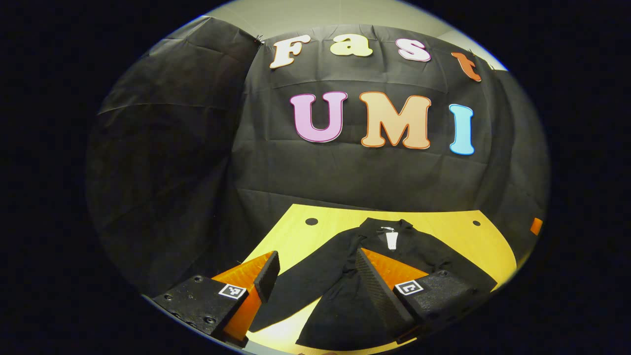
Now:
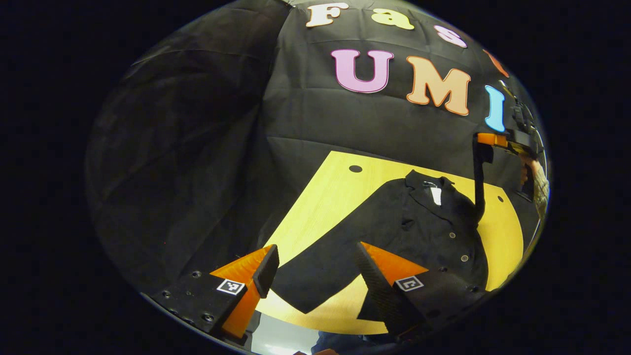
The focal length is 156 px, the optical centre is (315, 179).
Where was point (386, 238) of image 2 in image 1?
[325, 289]
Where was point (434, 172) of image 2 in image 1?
[395, 215]
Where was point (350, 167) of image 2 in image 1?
[306, 220]
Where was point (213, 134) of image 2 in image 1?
[185, 189]
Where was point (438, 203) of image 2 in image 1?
[393, 247]
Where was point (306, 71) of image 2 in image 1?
[269, 123]
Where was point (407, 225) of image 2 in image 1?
[349, 273]
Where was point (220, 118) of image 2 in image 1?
[190, 173]
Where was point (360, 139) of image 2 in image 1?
[320, 189]
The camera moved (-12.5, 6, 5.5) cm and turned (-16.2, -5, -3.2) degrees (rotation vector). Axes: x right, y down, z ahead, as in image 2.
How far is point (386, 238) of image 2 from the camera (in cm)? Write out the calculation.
In image 1: (325, 289)
Lens distortion: too large to triangulate
Depth by eye ≈ 31.1 cm
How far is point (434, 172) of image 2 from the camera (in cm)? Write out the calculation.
In image 1: (395, 215)
Lens distortion: too large to triangulate
Depth by eye ≈ 55.3 cm
